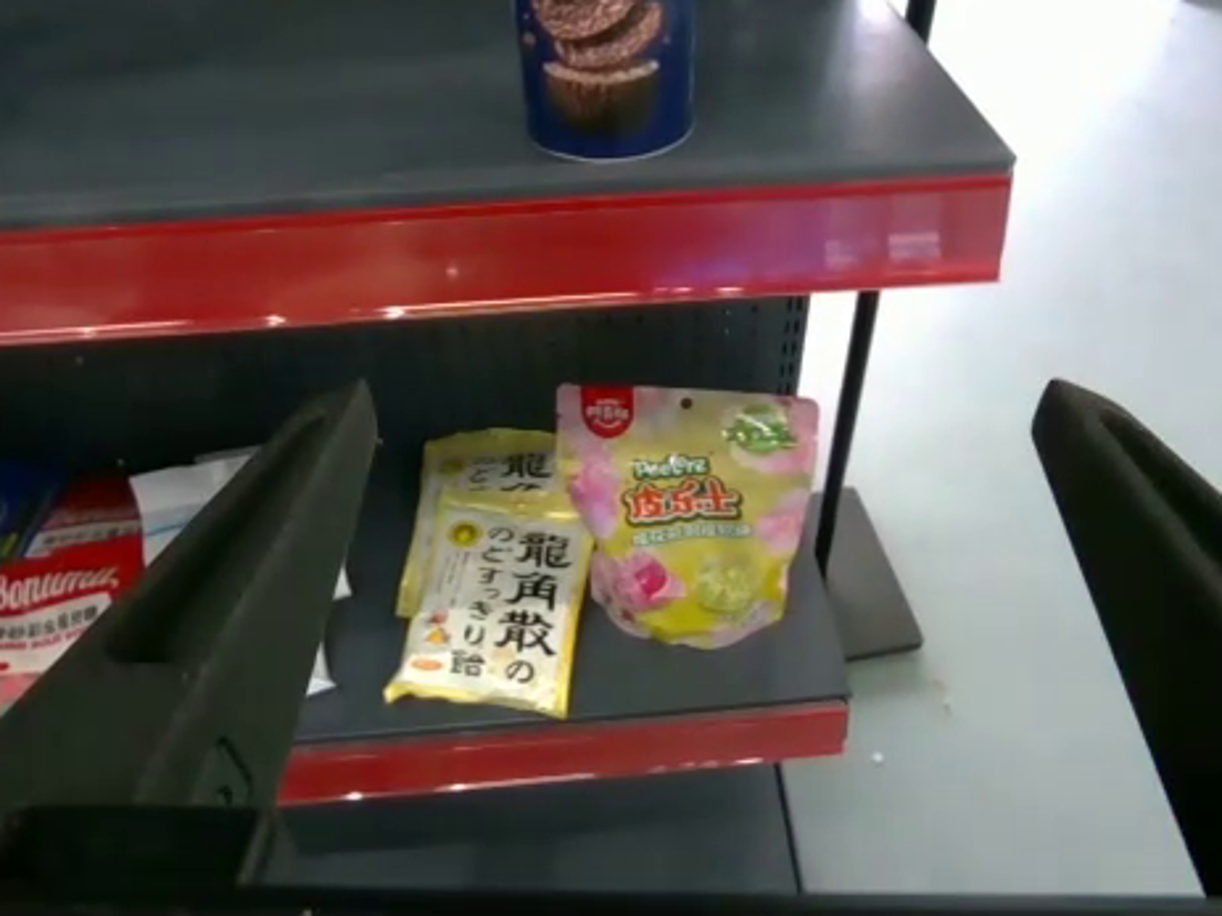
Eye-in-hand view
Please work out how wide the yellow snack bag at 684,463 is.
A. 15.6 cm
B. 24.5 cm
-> A.
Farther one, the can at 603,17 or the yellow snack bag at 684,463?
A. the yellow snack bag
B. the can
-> A.
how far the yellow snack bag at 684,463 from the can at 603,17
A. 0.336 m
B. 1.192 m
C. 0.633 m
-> A.
